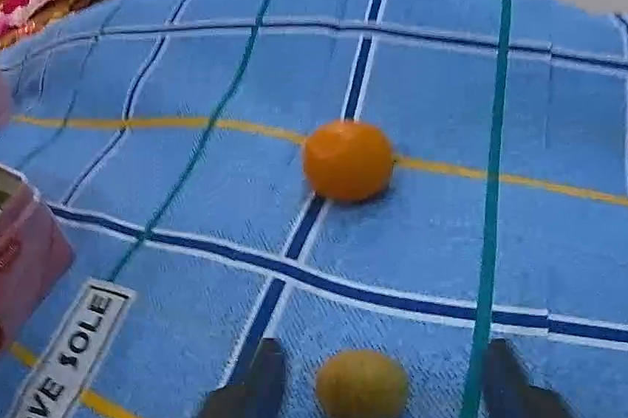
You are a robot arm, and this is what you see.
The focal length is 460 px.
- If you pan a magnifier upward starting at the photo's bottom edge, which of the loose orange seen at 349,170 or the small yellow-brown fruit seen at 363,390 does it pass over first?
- The small yellow-brown fruit
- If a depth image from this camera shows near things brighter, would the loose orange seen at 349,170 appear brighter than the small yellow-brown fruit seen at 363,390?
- No
